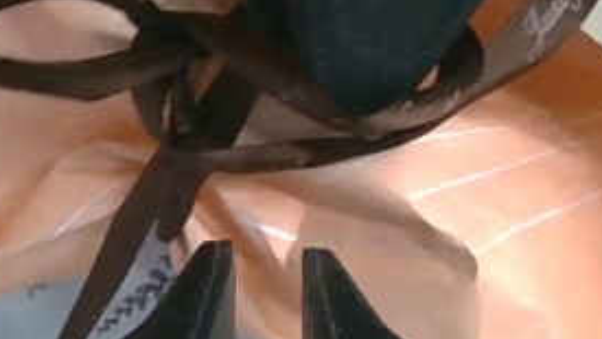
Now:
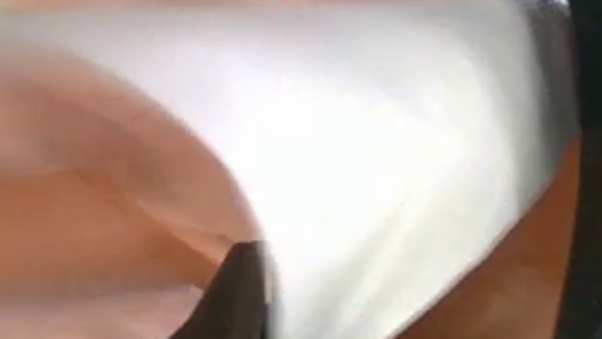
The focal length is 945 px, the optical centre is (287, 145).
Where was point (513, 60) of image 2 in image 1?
out of view
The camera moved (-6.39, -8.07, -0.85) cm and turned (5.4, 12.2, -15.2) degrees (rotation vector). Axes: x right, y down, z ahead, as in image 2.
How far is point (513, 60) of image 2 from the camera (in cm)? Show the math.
Same point in image 1: out of view, so can't triangulate
Depth: about 12.6 cm
